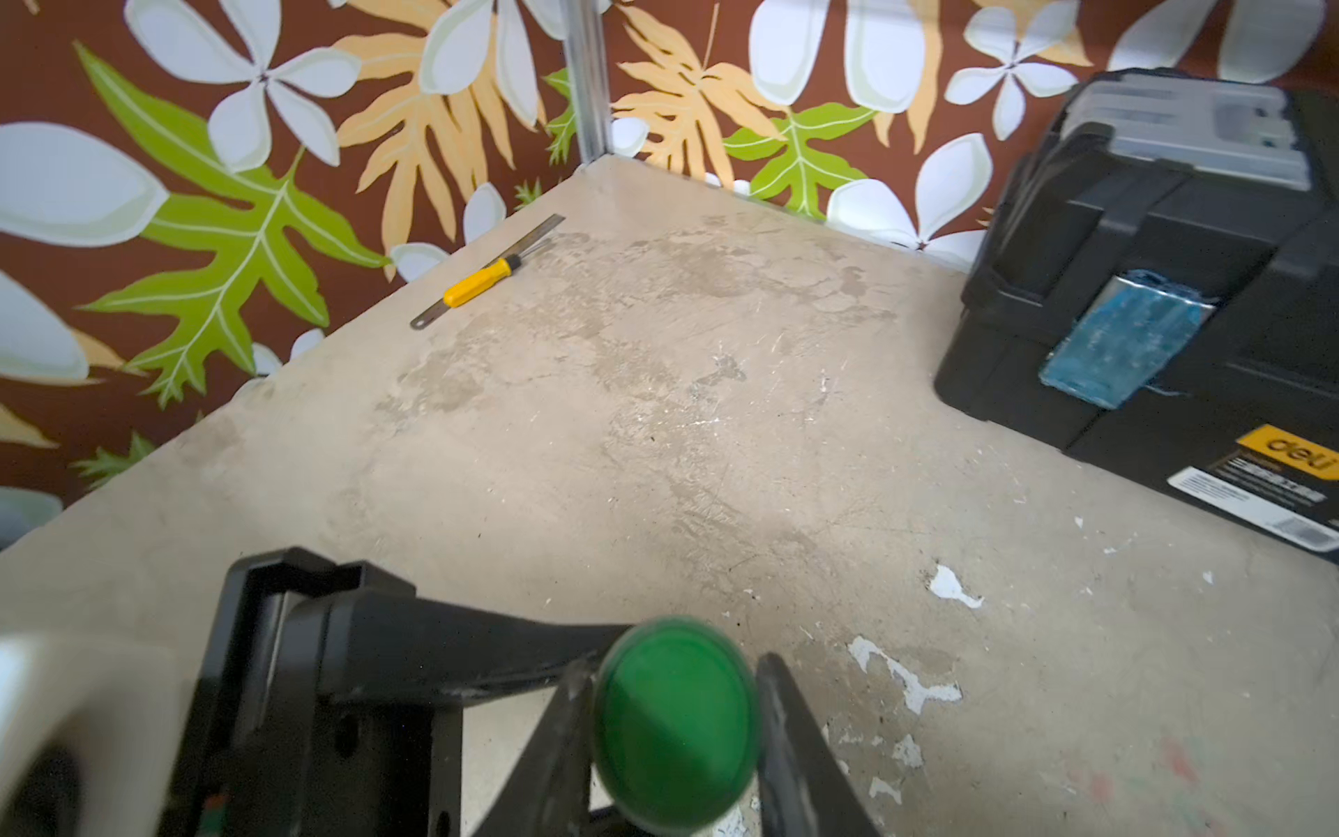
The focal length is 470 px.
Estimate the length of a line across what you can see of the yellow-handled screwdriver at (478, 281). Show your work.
Actual size: about 20.3 cm
Edge pixels: (413, 328), (557, 225)
Apparent size = sqrt((557 - 413)^2 + (328 - 225)^2) = 177 px
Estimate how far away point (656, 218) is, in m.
0.570
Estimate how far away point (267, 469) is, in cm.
37.4
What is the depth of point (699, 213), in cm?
57.6
